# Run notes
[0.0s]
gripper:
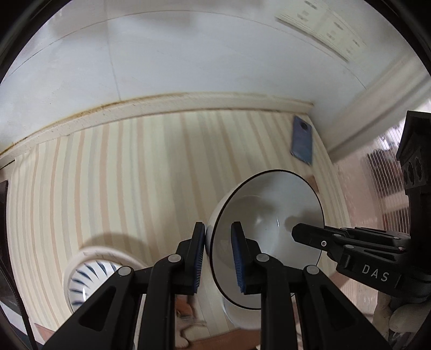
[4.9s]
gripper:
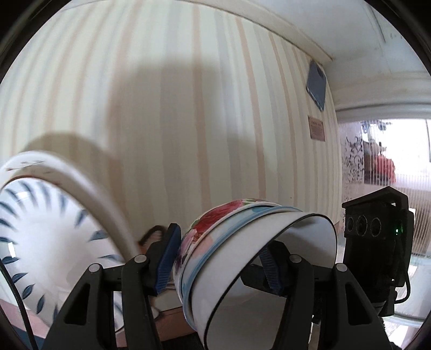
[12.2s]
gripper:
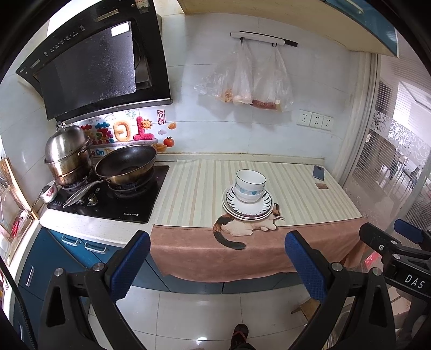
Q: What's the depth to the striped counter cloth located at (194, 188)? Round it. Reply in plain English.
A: The depth is 71 centimeters.
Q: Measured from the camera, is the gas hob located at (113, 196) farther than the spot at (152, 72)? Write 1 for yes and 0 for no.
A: 1
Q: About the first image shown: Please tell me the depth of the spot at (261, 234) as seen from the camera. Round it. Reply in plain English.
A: About 16 centimeters from the camera.
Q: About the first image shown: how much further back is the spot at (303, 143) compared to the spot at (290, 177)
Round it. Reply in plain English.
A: By about 26 centimeters.
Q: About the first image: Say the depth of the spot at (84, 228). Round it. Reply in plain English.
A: Estimated at 21 centimeters.
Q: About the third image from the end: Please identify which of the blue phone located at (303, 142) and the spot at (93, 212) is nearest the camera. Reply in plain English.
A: The spot at (93, 212) is the nearer one.
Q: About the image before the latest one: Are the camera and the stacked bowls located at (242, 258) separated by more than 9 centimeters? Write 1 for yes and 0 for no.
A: 0
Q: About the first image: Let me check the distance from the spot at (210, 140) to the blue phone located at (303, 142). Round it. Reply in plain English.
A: Approximately 25 centimeters.
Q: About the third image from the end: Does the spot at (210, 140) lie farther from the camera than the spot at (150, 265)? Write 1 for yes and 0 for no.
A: 1
